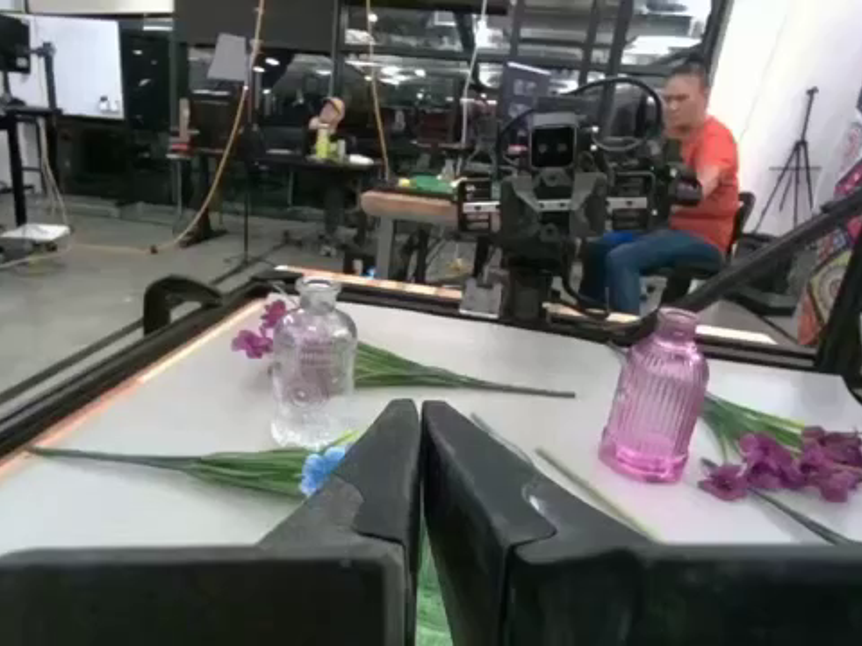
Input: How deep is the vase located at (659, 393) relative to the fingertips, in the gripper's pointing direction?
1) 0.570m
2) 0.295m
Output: 2)
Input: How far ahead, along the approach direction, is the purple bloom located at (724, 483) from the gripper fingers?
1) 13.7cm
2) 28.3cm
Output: 2)
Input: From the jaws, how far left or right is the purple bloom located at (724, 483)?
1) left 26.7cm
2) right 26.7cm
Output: 2)
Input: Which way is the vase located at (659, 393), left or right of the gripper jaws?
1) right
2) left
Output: 1)
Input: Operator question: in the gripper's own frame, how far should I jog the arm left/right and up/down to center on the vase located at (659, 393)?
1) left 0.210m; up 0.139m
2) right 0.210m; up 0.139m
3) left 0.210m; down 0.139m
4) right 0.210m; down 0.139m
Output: 4)
